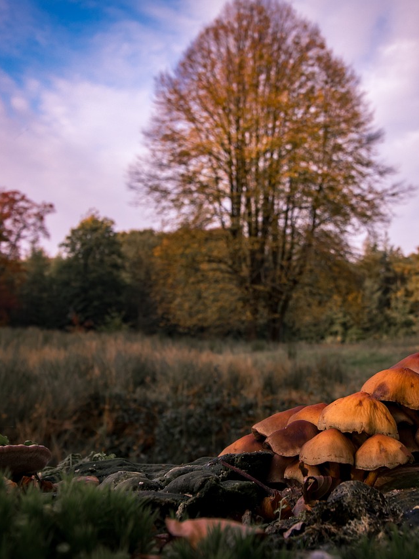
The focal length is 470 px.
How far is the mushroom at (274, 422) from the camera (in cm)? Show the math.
Edge pixels: (254, 434), (304, 405)
True size ≈ 4.2 cm
Size in pixels = √((304 − 254)² + (434 − 405)²) = 58 px
Depth = focal length × true size ÷ size in pixels = 470 × 4.2 ÷ 58 = 34.0 cm
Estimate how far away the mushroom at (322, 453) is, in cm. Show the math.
Edge pixels: (306, 442), (353, 463)
True size ≈ 3.1 cm
Size in pixels = √((353 − 306)² + (463 − 442)²) = 51 px
Depth = focal length × true size ÷ size in pixels = 470 × 3.1 ÷ 51 = 28.6 cm
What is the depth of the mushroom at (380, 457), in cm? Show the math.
Edge pixels: (364, 481), (409, 451)
True size ≈ 3.1 cm
Size in pixels = √((409 − 364)² + (481 − 451)²) = 54 px
Depth = focal length × true size ÷ size in pixels = 470 × 3.1 ÷ 54 = 27.0 cm
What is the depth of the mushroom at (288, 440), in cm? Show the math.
Edge pixels: (274, 452), (313, 423)
True size ≈ 3.2 cm
Size in pixels = √((313 − 274)² + (452 − 423)²) = 49 px
Depth = focal length × true size ÷ size in pixels = 470 × 3.2 ÷ 49 = 30.7 cm
